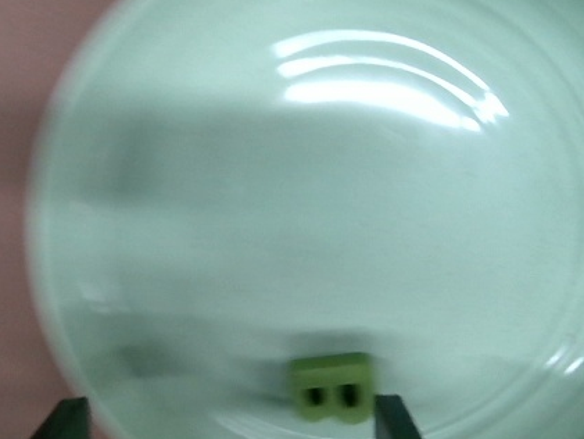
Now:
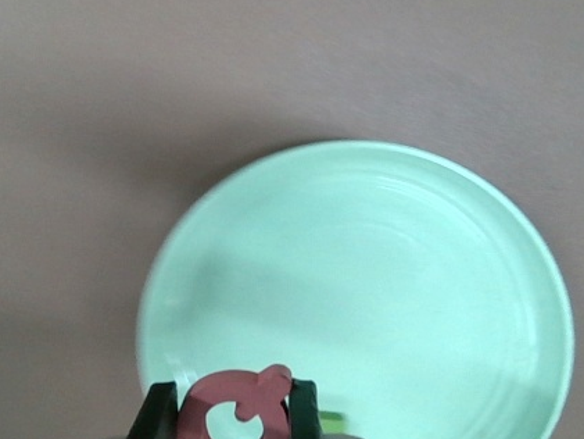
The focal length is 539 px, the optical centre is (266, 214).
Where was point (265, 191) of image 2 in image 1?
[173, 44]
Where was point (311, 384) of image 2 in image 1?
on the gripper
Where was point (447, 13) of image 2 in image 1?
out of view
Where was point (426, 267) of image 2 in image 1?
[440, 110]
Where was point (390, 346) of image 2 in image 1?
[411, 241]
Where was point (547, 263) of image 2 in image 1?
out of view
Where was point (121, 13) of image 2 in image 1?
out of view
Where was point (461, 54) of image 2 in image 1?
out of view
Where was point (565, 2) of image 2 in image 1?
out of view
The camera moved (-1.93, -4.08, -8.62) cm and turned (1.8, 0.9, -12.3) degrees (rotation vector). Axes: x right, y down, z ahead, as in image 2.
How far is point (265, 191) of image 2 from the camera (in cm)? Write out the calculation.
Same point in image 1: (173, 44)
Lens distortion: small
With the camera's turn undone = (173, 44) rotated by (-1.8, -0.9, 12.3) degrees = (202, 45)
Parallax in y = 45 - 191 = -146 px
Pixels from centre = 45 - 214 = -169 px
Depth = (focal length * move down - pixels from centre * move ahead) / parallax = (539 * (-4.08) - (-169) * (-8.62)) / (-146) = (-2199.12 - 1456.78) / (-146) = -3655.9 / (-146) = 25.0 cm
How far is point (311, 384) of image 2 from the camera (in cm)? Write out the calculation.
Same point in image 1: it moves with the camera, so can't triangulate
Estimated depth ~ 15.3 cm
